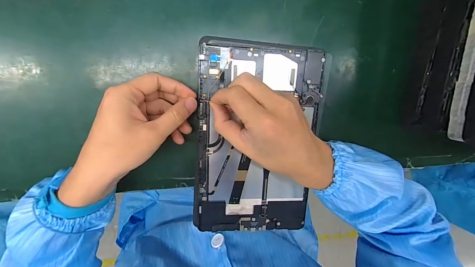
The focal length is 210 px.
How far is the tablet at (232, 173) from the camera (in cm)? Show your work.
Endpoints: (259, 42), (259, 230)
True span ≈ 24.1 cm
Span in pixels = 230 - 42 = 188 px
Distance from the camera = focal length * true span / span in pixels = 210 * 24.1 / 188 = 26.9 cm
